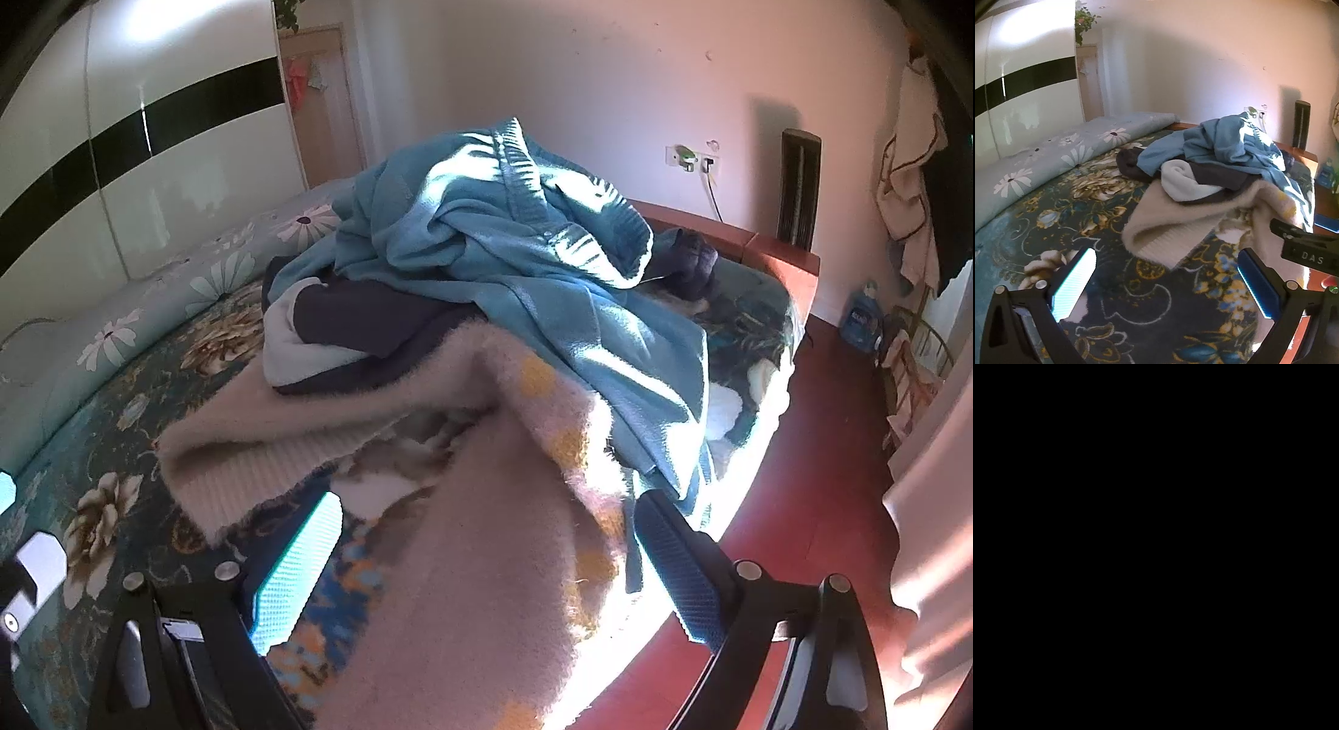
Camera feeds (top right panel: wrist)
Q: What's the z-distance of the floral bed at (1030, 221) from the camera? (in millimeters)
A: about 354 millimeters
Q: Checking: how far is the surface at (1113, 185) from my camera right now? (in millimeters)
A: about 454 millimeters
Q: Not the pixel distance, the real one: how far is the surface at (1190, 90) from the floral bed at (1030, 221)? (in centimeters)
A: about 209.0 centimeters
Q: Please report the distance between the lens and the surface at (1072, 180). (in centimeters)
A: about 52.5 centimeters
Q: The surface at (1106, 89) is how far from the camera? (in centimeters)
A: about 305.3 centimeters
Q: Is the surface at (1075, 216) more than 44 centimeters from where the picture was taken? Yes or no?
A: no
